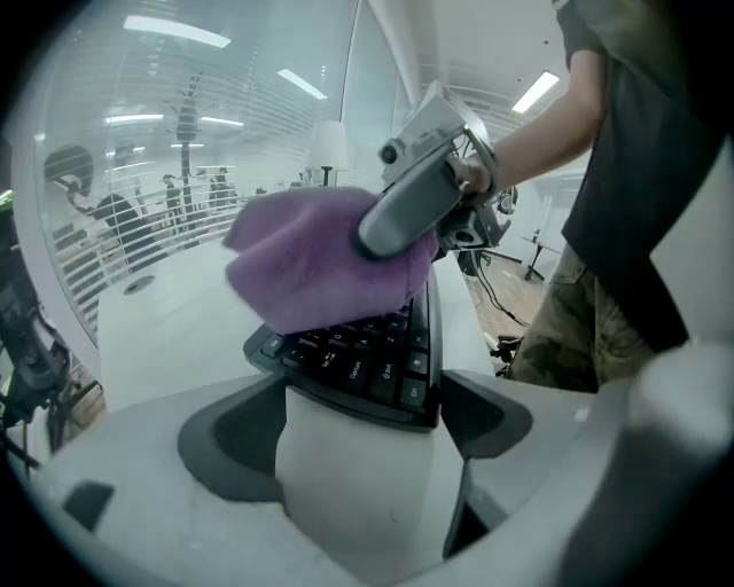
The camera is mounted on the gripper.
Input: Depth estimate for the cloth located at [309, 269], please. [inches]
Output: 4 inches
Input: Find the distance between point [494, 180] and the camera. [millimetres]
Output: 120 millimetres
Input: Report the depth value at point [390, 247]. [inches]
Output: 4 inches
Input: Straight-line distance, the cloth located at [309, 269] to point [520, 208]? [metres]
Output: 4.64 metres
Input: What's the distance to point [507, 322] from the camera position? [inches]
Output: 57 inches
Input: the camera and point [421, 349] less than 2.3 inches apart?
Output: no
